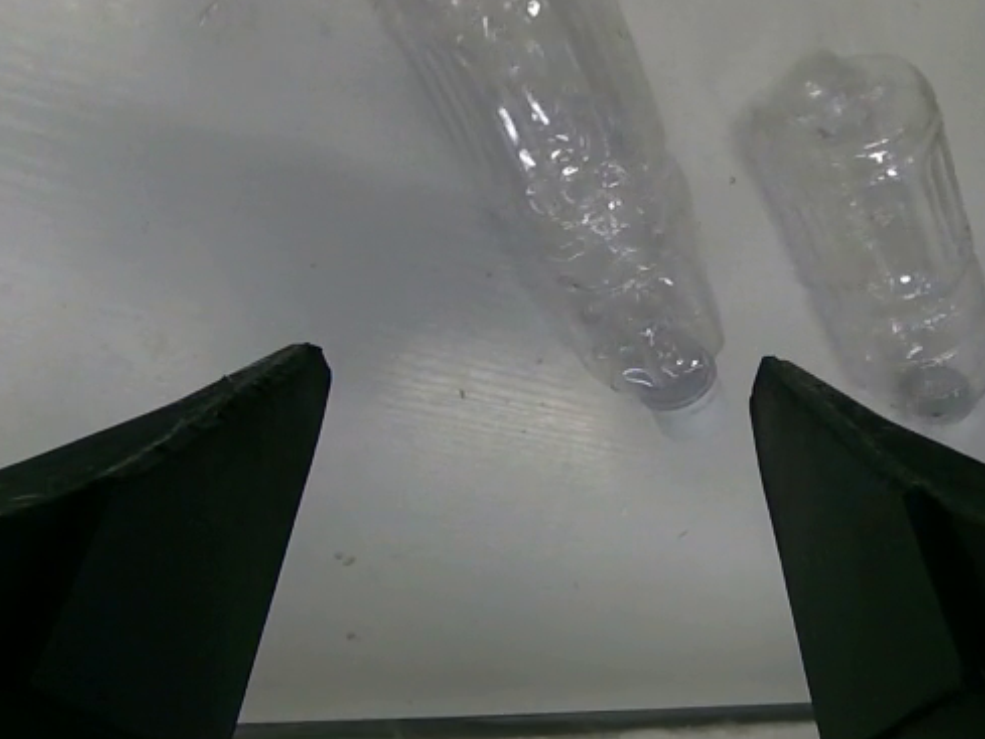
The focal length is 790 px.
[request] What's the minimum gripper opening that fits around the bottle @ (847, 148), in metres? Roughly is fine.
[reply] 0.08 m.
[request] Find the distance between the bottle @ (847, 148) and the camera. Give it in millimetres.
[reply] 349 mm.
